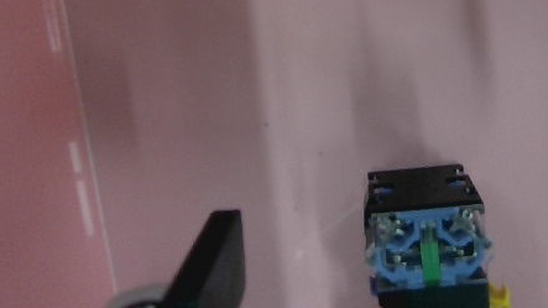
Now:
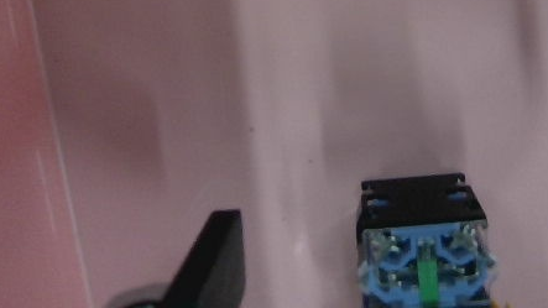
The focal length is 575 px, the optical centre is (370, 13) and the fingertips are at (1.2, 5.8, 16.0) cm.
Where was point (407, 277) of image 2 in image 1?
[411, 258]
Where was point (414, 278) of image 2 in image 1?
[417, 259]
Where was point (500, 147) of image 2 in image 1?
[495, 140]
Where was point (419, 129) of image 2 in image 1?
[421, 124]
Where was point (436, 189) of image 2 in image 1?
[436, 178]
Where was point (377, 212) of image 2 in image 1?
[383, 198]
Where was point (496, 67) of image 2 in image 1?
[491, 67]
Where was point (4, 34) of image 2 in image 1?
[39, 37]
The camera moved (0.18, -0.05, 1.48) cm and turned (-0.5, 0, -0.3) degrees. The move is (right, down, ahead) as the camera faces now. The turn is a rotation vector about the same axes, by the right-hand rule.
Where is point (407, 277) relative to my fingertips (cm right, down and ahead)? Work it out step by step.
Same point in image 1: (411, 258)
Lens distortion: small
Corrected for the turn = (411, 258) rotated by (0.5, 0, 0.3) degrees = (410, 252)
Shift in y = 252 − 277 = -25 px
Pixels from centre = 252 − 13 = 239 px
Depth = (focal length × move down − pixels from centre × move ahead) ÷ shift = (575 × (-0.05) − 239 × 1.48) ÷ (-25) = (-28.75 − 353.72) ÷ (-25) = -382.47 ÷ (-25) = 15.3 cm
Right of the camera = (x − centre x) × depth ÷ focal length = (407 − 370) × 15.3 ÷ 575 = 1.0 cm
Down from the camera = (y − centre y) × depth ÷ focal length = (277 − 13) × 15.3 ÷ 575 = 7.0 cm
From the fingertips = (right, down, depth) − fingertips = (1.0, 7.0, 15.3) − (1.2, 5.8, 16.0) = (-0.2, 1.2, -0.7) cm
Between the fingers? maybe
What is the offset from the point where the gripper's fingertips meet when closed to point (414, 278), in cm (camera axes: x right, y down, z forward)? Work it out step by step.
Same point in image 1: (417, 259)
Lens distortion: small
Corrected for the turn = (417, 259) rotated by (0.5, 0, 0.3) degrees = (416, 253)
Shift in y = 253 − 278 = -25 px
Pixels from centre = 253 − 13 = 240 px
Depth = (focal length × move down − pixels from centre × move ahead) ÷ shift = (575 × (-0.05) − 240 × 1.48) ÷ (-25) = (-28.75 − 355.2) ÷ (-25) = -383.95 ÷ (-25) = 15.4 cm
Right of the camera = (x − centre x) × depth ÷ focal length = (414 − 370) × 15.4 ÷ 575 = 1.2 cm
Down from the camera = (y − centre y) × depth ÷ focal length = (278 − 13) × 15.4 ÷ 575 = 7.1 cm
From the fingertips = (right, down, depth) − fingertips = (1.2, 7.1, 15.4) − (1.2, 5.8, 16.0) = (0.0, 1.3, -0.6) cm
Between the fingers? maybe
